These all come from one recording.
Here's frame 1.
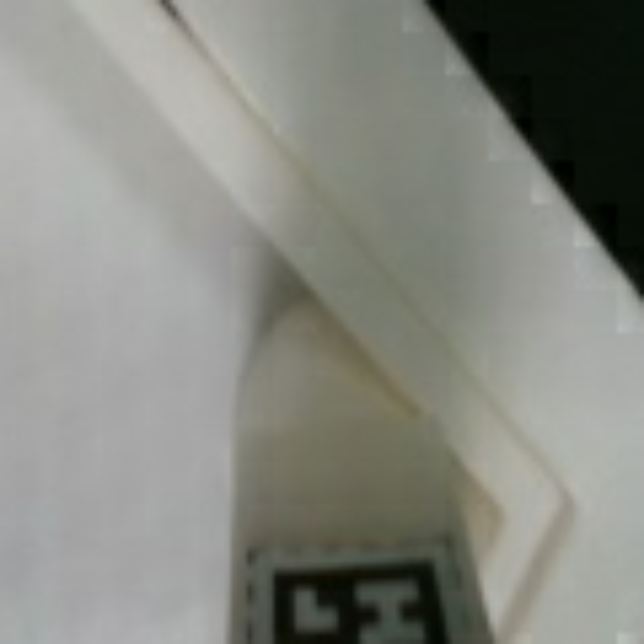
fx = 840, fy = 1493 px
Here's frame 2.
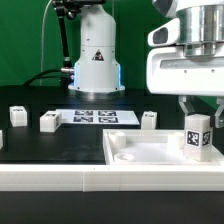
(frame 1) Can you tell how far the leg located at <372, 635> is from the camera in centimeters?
9.0 cm
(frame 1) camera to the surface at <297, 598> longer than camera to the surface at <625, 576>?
No
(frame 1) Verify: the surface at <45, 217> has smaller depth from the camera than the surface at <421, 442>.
No
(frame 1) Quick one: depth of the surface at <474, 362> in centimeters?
12.8 cm
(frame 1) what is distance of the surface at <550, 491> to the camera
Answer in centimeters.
13.4 cm
